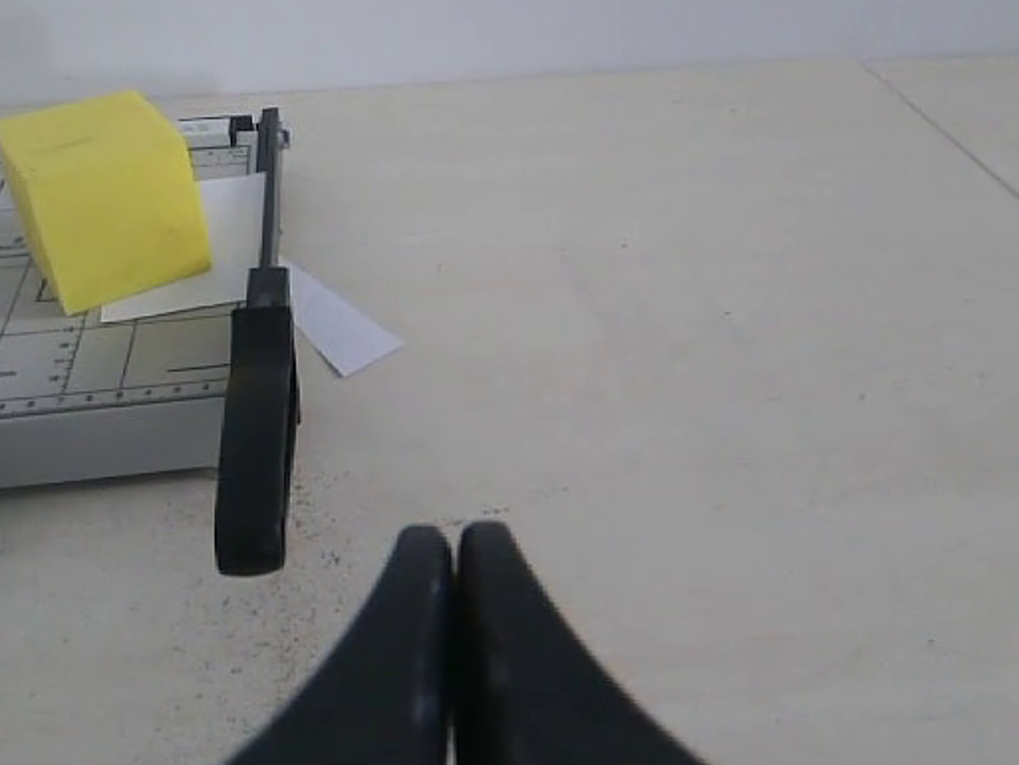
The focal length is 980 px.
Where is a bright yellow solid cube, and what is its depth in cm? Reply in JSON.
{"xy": [98, 173], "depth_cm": 37.0}
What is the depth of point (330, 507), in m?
0.359
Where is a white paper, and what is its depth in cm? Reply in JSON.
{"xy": [336, 328], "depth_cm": 44.6}
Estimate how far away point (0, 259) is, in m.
0.427
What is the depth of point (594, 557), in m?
0.337
